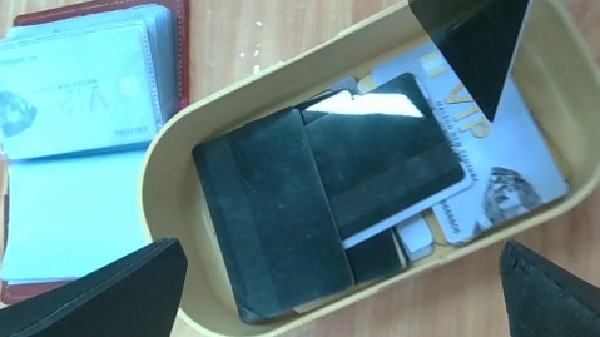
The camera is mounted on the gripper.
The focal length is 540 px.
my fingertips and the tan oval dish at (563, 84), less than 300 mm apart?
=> yes
